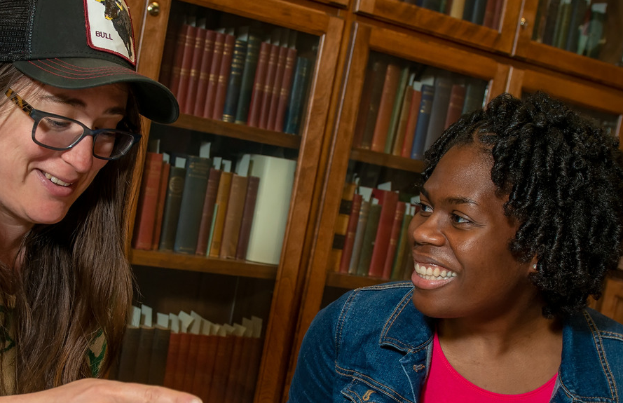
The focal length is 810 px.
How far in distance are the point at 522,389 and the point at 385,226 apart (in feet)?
3.61

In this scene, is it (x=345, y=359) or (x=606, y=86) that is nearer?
(x=345, y=359)

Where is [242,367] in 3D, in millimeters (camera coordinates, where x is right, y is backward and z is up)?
(-191, -2207, -458)

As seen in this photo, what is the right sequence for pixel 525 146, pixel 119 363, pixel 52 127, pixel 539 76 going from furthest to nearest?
pixel 539 76
pixel 119 363
pixel 525 146
pixel 52 127

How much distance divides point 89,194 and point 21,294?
186 millimetres

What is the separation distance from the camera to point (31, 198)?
40.1 inches

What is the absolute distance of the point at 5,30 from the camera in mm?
1011

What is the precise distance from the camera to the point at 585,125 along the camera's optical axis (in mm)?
1491

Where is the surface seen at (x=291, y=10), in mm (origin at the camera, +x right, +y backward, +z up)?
(-54, -2138, 490)

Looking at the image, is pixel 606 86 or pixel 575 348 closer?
pixel 575 348

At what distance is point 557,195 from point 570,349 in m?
0.26

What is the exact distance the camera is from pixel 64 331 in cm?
113

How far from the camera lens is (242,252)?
2.22 m

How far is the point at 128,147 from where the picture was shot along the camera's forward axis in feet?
3.70

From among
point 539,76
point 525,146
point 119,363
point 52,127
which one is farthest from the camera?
point 539,76

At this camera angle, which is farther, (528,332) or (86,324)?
(528,332)

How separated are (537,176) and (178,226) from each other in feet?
3.46

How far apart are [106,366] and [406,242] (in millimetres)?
1376

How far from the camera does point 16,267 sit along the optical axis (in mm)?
1141

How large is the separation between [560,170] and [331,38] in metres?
0.95

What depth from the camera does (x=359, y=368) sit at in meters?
1.37

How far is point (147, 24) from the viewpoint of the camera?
6.33 ft

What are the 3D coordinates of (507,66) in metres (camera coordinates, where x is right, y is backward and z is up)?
(0.57, -2.50, 0.39)
